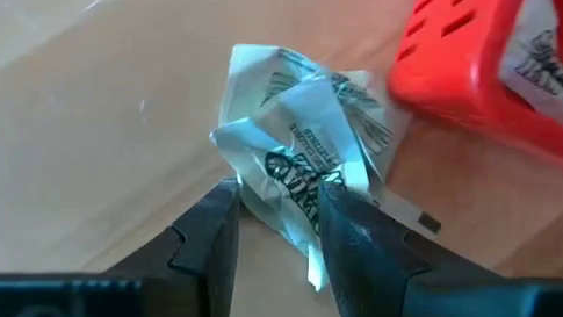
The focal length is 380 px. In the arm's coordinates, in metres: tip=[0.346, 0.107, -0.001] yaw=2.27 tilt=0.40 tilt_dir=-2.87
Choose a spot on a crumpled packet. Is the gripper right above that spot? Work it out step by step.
Crumpled packet: pixel (298, 138)
Going straight down, the gripper lands at: (283, 201)
Offset right in the picture ≈ 0.001 m
Offset up in the picture ≈ 0.018 m
Picture right, in the arm's axes = (cos(yaw), sin(yaw)) = (cos(2.27), sin(2.27)) = (-0.644, 0.765)
Picture up, in the arm's axes = (-sin(yaw), cos(yaw)) = (-0.765, -0.644)
Move = offset right × picture right + offset up × picture up = 0.001 × (-0.644, 0.765) + 0.018 × (-0.765, -0.644) = (-0.014, -0.011) m
Target = tip + move = (0.346, 0.107) + (-0.014, -0.011) = (0.332, 0.096) m
Distance to move = √((-0.014)² + (-0.011)²) = 0.018 m
Lined up (within 0.02 m)? 0.018 < 0.02, so yes
